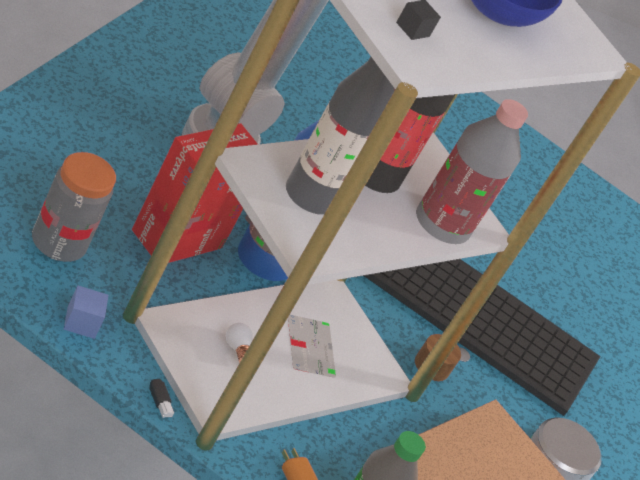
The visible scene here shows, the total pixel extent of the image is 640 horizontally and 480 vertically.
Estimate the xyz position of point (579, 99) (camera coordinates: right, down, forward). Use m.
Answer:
(0.620, -0.336, 4.256)

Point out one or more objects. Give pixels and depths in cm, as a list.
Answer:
- cube [86, 312]: 195.1 cm
- bottle [473, 175]: 183.9 cm

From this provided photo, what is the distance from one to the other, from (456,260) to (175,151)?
0.455 meters

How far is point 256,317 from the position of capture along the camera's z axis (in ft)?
6.853

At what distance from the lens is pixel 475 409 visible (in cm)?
208.0

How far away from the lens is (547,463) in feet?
6.776

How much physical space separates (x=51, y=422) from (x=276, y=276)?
89.3 centimetres

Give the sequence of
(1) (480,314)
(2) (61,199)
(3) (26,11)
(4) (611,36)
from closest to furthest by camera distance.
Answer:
(2) (61,199) < (1) (480,314) < (3) (26,11) < (4) (611,36)

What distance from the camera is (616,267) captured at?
2463 mm

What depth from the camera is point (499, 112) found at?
181.6cm

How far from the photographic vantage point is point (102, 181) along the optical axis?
1979mm

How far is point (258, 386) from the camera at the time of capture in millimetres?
2012

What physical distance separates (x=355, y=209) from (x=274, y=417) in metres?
0.270

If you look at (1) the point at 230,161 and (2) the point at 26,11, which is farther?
(2) the point at 26,11

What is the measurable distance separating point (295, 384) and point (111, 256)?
26.4cm

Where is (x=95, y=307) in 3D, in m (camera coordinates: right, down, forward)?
(-0.247, 0.074, 1.961)

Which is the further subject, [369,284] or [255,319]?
[369,284]

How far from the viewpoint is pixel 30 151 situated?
2150 mm
